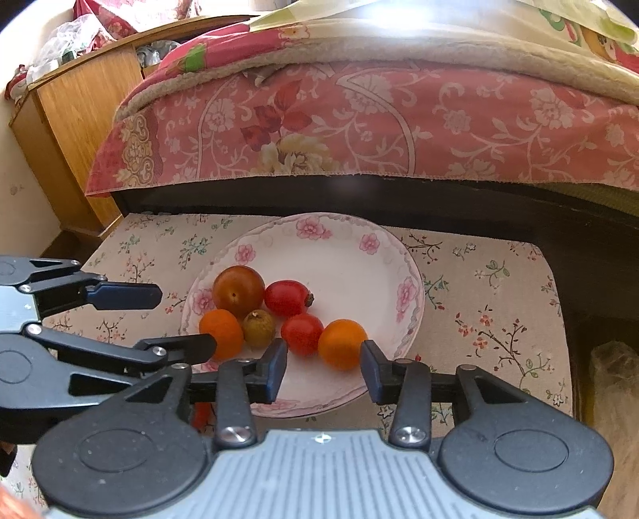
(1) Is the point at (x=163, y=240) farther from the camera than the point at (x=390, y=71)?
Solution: Yes
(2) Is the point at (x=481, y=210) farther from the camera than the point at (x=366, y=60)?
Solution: Yes
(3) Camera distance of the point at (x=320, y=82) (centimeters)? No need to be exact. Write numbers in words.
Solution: Twenty-three centimetres
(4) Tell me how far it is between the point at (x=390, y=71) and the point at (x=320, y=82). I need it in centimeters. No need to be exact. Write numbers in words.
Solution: Seven centimetres
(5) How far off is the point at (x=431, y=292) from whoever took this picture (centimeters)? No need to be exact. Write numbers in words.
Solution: Twenty-three centimetres
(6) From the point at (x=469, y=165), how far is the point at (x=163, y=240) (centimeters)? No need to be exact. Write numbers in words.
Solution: Thirty-six centimetres
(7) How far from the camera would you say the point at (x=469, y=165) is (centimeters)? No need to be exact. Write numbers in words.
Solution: Twenty-two centimetres
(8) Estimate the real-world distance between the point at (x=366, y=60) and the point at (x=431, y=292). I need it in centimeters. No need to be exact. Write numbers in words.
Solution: Twenty-one centimetres
